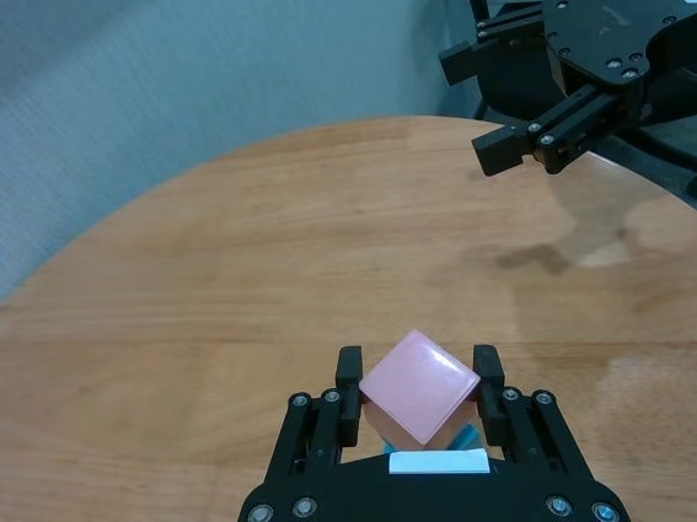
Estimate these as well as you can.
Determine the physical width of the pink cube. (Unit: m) About 0.035 meters across.
